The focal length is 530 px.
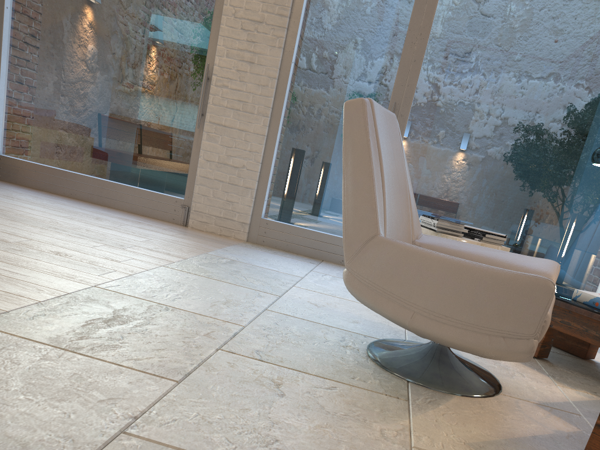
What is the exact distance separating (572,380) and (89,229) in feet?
10.0

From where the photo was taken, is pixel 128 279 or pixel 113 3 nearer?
pixel 128 279

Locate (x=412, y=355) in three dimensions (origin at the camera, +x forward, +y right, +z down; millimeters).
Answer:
(2124, 465, 531)

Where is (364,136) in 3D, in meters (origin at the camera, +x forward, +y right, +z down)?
(2.09, 0.24, -0.33)

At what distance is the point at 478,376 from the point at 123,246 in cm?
223

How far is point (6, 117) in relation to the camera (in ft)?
16.7

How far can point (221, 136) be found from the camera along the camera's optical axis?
15.2 feet

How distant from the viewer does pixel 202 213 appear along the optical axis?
4700mm

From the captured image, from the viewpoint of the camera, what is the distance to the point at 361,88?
14.8 feet

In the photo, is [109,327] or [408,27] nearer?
[109,327]

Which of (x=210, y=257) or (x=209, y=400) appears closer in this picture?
(x=209, y=400)

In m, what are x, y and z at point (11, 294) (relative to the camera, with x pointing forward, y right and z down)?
(1.98, -1.08, 0.26)

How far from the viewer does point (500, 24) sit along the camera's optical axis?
14.1 feet

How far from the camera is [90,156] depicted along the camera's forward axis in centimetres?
497

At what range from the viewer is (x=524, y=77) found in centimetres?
428

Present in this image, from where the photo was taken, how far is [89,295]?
7.15ft

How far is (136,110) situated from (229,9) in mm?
1152

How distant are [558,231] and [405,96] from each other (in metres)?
1.62

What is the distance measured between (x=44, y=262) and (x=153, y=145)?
8.11ft

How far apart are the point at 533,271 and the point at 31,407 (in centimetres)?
203

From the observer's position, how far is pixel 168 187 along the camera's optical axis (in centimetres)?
485

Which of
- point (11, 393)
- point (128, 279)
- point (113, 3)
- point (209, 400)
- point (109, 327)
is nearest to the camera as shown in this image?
point (11, 393)

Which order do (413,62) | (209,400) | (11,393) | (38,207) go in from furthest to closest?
(413,62)
(38,207)
(209,400)
(11,393)
